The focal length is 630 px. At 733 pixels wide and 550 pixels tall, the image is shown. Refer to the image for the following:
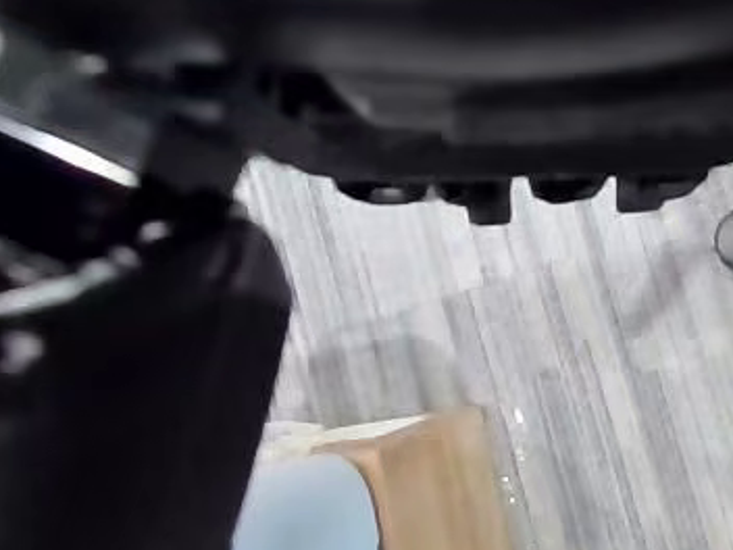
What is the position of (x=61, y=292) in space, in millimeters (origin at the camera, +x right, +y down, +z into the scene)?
(-22, 2, 50)

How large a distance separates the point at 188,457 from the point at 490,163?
0.044 meters

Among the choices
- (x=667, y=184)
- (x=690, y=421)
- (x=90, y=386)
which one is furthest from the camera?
(x=690, y=421)

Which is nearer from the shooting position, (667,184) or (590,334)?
(667,184)

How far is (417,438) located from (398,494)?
0.060m

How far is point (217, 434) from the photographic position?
0.065 meters

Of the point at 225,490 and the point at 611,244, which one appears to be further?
the point at 611,244

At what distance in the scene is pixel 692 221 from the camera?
550 millimetres

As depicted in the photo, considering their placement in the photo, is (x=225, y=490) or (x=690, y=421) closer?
(x=225, y=490)

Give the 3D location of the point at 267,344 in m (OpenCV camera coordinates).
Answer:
(-0.011, 0.008, 0.070)

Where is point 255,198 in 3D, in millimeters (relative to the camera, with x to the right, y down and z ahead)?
(-134, -90, 811)

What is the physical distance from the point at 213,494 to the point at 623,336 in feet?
1.927

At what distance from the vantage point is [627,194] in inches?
3.61

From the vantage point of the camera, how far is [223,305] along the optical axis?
6.2 cm

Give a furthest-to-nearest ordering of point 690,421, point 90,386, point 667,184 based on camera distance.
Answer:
point 690,421, point 667,184, point 90,386

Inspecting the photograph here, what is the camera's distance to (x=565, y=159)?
7.0 centimetres

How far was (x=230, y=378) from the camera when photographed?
0.213 ft

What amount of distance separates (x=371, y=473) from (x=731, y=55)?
1.882ft

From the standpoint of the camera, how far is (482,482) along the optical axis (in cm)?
67.8

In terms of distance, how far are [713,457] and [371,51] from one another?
2.066 ft

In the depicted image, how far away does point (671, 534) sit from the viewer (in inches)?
22.76

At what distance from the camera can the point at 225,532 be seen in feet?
0.240
